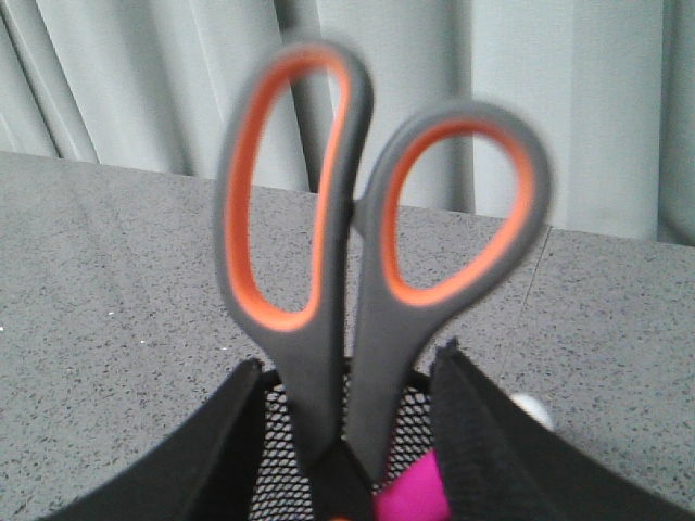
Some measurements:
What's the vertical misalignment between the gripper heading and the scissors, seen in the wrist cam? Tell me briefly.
Just 2.2 cm up.
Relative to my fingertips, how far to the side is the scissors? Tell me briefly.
Around 0.9 cm to the right.
